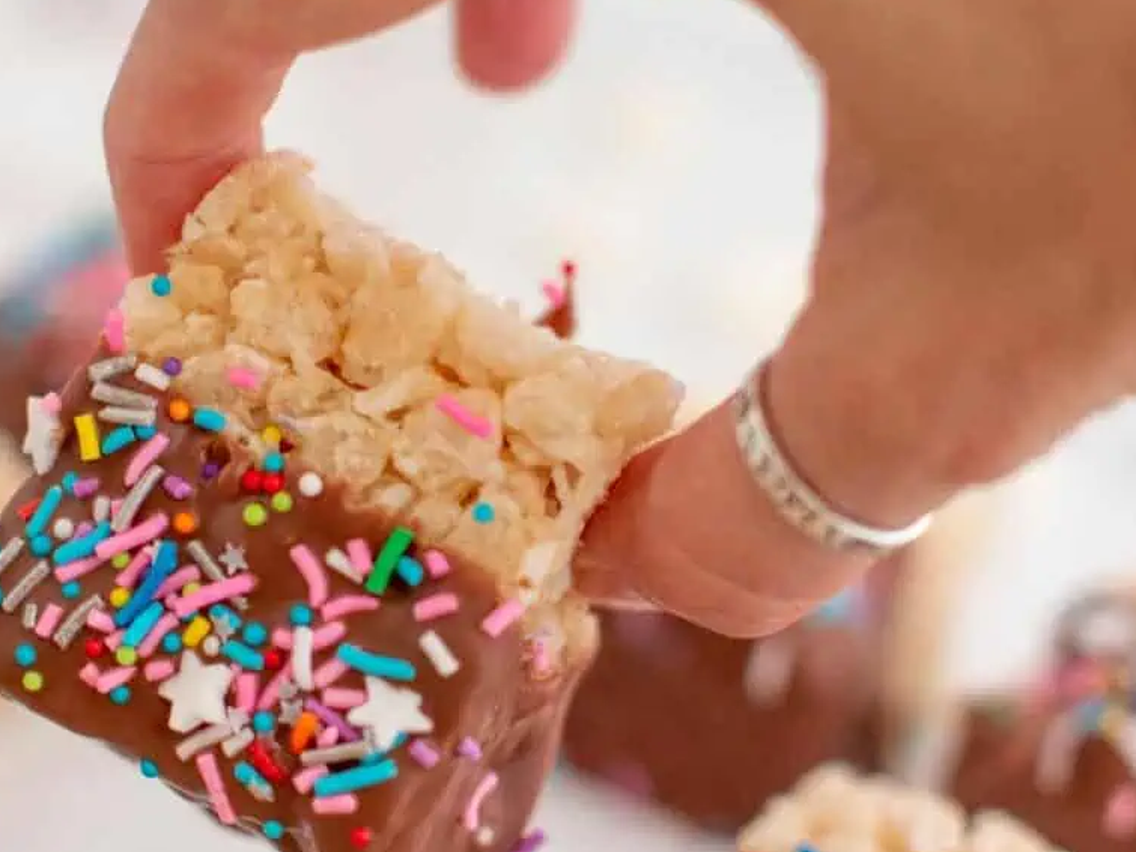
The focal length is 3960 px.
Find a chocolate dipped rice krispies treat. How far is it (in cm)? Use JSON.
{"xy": [313, 550], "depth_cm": 35.7}
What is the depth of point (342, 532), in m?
0.36
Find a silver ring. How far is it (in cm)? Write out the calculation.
Location: (801, 489)
Edges: (733, 419), (897, 553)
Size in the image = √((897 − 733)² + (553 − 419)²) = 212 px
True size ≈ 1.8 cm
Distance = focal length × true size / size in the image = 3960 × 1.8 / 212 = 33.6 cm
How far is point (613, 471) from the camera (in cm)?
35.9
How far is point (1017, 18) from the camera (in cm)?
30.5
